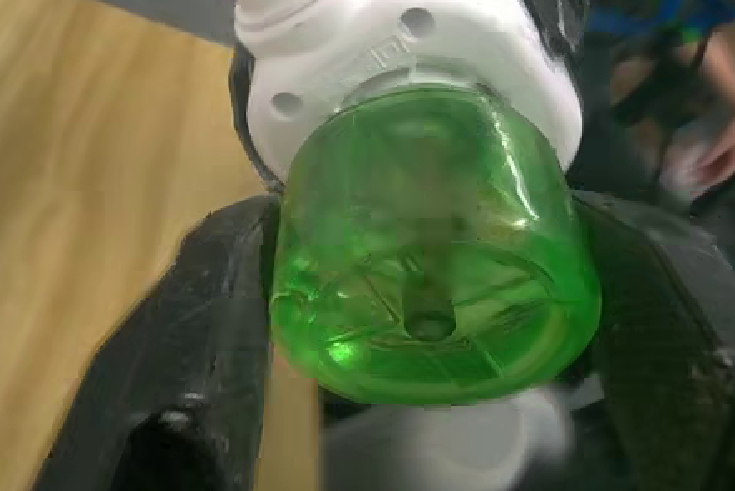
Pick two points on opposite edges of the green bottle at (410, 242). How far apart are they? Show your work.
True size: about 4.0 cm
Edge pixels: (278, 242), (586, 242)
Apparent size = 586 - 278 = 308 px
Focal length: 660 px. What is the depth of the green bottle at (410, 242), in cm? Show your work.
Depth = focal length * true size / apparent size = 660 * 4.0 / 308 = 8.6 cm
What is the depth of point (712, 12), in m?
0.30
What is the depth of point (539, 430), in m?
0.40
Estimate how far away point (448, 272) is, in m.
0.08
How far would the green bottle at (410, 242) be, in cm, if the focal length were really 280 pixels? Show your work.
Depth = focal length * true size / apparent size = 280 * 4.0 / 308 = 3.6 cm
